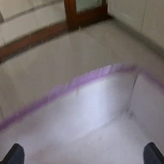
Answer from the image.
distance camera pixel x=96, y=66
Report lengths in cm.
109.3 cm

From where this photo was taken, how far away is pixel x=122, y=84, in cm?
23.7 cm

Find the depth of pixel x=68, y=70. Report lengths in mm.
1097 mm

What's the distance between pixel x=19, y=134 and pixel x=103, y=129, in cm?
14.3 cm

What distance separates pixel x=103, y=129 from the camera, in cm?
27.9 cm

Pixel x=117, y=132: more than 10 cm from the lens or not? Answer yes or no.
Yes

